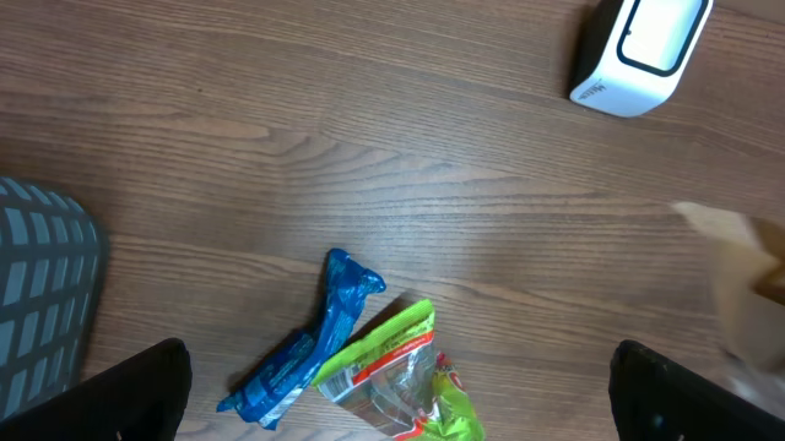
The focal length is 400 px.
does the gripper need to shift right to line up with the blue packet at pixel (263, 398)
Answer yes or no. no
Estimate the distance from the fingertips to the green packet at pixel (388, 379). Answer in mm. 271 mm
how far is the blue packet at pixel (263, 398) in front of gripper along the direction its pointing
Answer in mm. 170 mm
